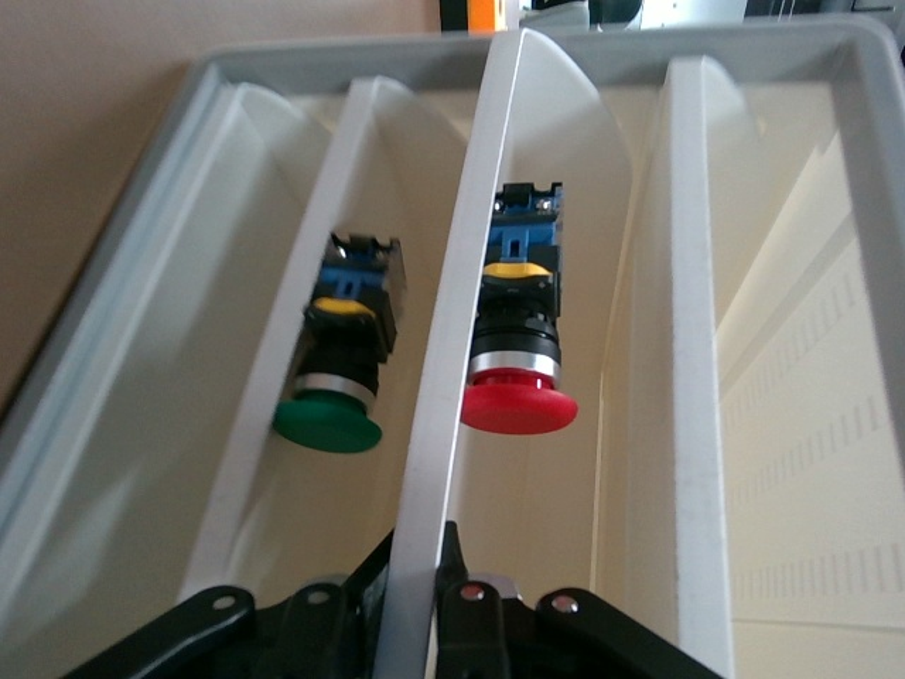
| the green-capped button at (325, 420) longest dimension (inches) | 1.4 |
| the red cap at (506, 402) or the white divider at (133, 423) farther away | white divider |
